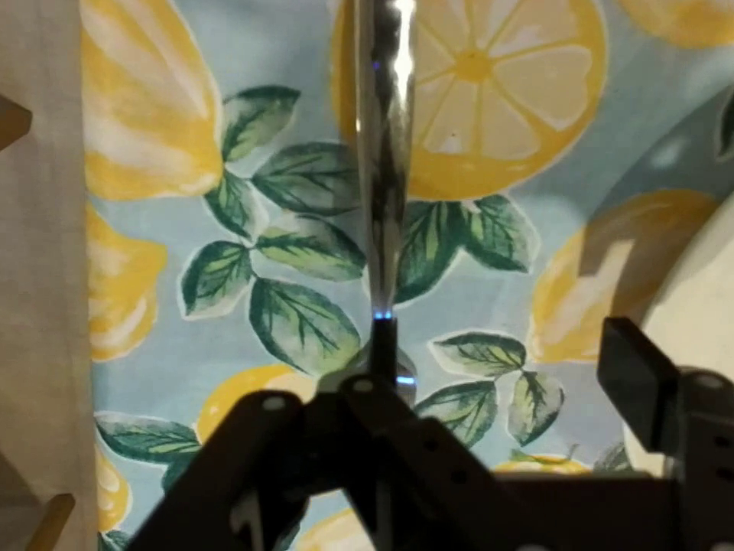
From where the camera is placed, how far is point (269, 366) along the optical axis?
0.21m

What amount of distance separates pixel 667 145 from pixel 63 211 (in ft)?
3.26

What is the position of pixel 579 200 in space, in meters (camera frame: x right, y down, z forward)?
(0.069, -0.024, 0.179)

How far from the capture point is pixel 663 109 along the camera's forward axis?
0.16 metres

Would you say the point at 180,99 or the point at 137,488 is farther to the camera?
the point at 137,488

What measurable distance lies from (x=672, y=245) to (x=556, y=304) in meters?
0.04

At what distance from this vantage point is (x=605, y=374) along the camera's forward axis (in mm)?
159

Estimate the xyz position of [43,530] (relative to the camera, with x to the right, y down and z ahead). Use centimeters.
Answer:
(-69.5, 55.0, 125.1)

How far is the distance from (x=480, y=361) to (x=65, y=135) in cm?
88.4

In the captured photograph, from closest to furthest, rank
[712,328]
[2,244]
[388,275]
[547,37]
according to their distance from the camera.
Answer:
[547,37]
[388,275]
[712,328]
[2,244]

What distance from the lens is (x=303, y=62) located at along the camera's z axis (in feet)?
0.51

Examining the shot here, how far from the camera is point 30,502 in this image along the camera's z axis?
52.56 inches

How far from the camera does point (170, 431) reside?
229 millimetres

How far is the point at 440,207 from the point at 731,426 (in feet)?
0.35

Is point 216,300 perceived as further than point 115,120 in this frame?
Yes

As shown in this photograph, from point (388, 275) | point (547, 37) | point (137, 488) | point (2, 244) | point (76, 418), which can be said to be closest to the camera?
point (547, 37)

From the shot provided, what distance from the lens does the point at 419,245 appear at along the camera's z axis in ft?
0.61

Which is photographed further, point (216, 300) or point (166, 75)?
point (216, 300)

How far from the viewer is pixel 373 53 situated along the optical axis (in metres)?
0.15

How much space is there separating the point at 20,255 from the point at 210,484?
42.44 inches

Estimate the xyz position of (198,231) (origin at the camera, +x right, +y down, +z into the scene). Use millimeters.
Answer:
(-53, -14, 182)

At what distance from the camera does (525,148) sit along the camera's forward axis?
0.555 feet

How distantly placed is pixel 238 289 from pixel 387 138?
0.248ft
